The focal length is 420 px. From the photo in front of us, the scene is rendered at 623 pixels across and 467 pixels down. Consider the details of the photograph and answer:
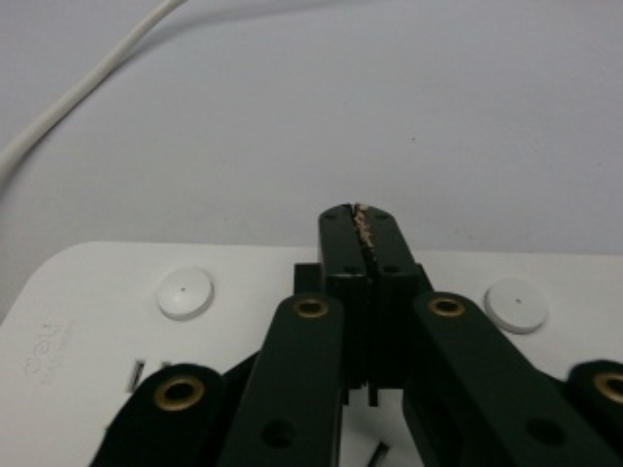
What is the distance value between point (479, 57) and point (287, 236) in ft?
0.542

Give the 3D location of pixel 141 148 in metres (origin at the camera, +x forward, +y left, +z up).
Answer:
(0.198, 0.079, 0.040)

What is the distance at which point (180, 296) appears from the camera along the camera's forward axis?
10.8cm

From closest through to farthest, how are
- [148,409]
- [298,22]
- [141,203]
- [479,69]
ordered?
[148,409] → [141,203] → [479,69] → [298,22]

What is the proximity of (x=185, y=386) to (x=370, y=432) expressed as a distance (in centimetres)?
4.0

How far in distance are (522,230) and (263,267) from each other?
0.333 ft

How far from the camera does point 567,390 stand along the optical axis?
59 millimetres

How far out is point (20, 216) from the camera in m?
0.173

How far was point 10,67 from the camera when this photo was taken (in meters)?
0.255

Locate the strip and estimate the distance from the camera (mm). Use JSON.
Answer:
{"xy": [88, 322], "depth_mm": 107}

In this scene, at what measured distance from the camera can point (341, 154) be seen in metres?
0.188

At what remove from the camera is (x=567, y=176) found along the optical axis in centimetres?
17.4

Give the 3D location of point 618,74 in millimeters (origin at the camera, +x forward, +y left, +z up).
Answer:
(220, -163, 84)

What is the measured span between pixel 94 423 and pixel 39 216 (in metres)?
0.113

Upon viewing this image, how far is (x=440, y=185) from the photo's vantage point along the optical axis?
6.83 inches

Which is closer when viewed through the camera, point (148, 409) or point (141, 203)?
point (148, 409)

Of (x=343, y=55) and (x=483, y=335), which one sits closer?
(x=483, y=335)

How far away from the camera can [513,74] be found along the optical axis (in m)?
0.225
